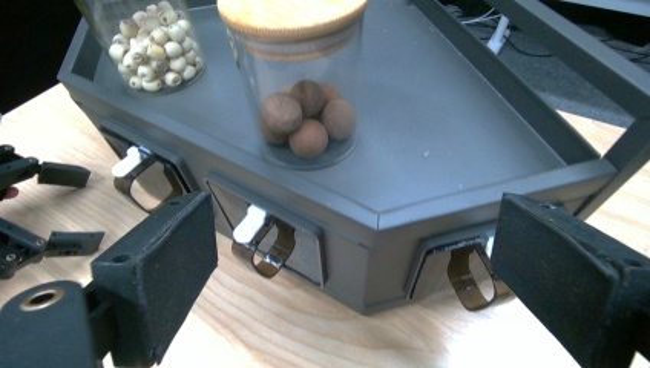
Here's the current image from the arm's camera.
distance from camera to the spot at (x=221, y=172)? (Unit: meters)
0.197
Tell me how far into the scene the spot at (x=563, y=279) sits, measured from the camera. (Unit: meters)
0.071
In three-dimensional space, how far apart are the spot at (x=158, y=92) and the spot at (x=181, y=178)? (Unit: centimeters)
7.1
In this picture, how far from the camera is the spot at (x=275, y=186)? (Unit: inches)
6.8
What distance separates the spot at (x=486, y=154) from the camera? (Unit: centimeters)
19.8
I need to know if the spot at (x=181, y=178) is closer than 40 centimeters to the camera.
Yes.
